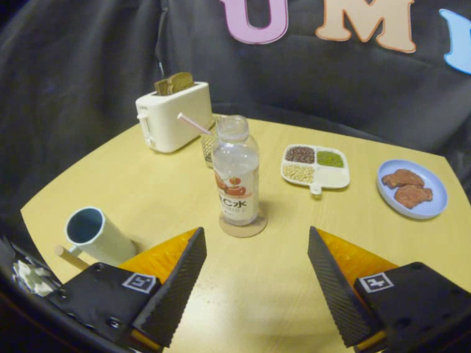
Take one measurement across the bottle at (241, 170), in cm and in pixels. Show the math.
True size: about 5.8 cm
Endpoints: (213, 170), (258, 170)
Size in the image = 258 - 213 = 45 px
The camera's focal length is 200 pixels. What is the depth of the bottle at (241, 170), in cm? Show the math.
Depth = focal length * true size / size in the image = 200 * 5.8 / 45 = 25.8 cm
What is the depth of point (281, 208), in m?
0.373
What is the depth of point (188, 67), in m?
0.833
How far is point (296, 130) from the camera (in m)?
0.638
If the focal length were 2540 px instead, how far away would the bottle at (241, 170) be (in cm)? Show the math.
Depth = focal length * true size / size in the image = 2540 * 5.8 / 45 = 327.4 cm
